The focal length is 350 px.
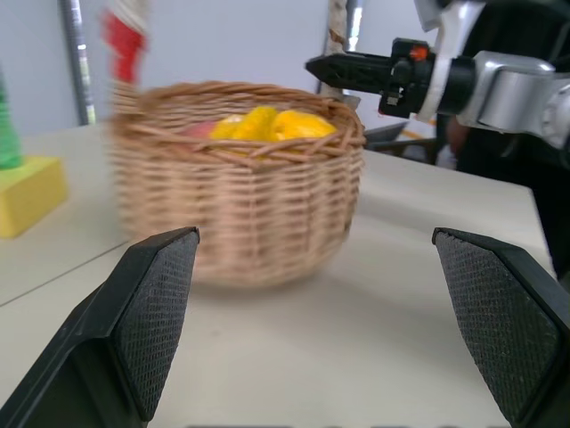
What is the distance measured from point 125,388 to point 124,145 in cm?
19.1

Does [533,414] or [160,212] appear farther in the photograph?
[160,212]

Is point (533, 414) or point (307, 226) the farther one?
point (307, 226)

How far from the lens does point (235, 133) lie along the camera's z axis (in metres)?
0.258

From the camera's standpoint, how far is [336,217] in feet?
0.851

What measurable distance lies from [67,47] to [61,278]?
77.9cm

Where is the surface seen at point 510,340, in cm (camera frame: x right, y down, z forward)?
(4.5, 2.5, 6.9)

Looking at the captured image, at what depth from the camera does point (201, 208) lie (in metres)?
0.220

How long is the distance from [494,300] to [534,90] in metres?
0.253

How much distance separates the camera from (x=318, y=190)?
9.12 inches

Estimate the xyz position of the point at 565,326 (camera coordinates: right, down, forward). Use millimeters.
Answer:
(46, 19, 57)

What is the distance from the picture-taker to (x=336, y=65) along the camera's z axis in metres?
0.283

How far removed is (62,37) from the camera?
0.812 m

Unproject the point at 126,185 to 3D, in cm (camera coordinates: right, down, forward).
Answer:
(-10.6, -2.0, 23.4)

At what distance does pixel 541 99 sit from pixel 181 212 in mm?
273

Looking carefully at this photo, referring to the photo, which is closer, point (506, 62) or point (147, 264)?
point (147, 264)

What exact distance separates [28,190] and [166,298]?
379 mm

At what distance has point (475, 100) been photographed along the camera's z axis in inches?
10.58

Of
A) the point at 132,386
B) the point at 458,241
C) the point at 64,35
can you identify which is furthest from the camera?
the point at 64,35

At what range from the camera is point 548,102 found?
0.848 ft

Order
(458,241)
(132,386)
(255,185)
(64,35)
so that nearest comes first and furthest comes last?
(132,386) → (458,241) → (255,185) → (64,35)

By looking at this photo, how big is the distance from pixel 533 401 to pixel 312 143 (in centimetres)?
18.0

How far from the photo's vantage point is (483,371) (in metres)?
0.079
